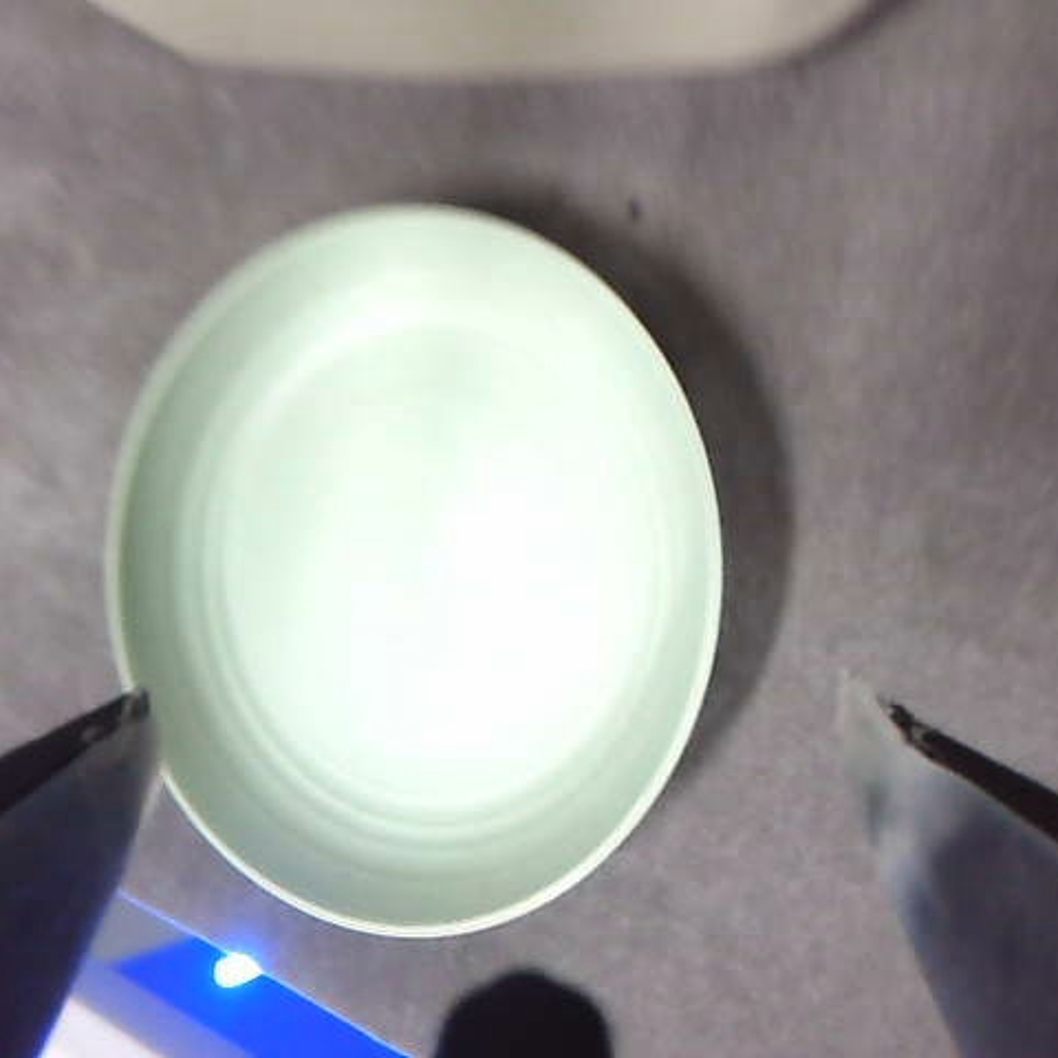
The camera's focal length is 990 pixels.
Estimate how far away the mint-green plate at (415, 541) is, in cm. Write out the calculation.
Physical size ≈ 20.0 cm
Edge pixels: (415, 208), (415, 935)
Size in the image = 935 - 208 = 727 px
Depth = focal length * physical size / size in the image = 990 * 20.0 / 727 = 27.2 cm
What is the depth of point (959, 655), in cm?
23.3
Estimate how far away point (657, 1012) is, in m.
0.27
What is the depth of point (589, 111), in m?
0.28
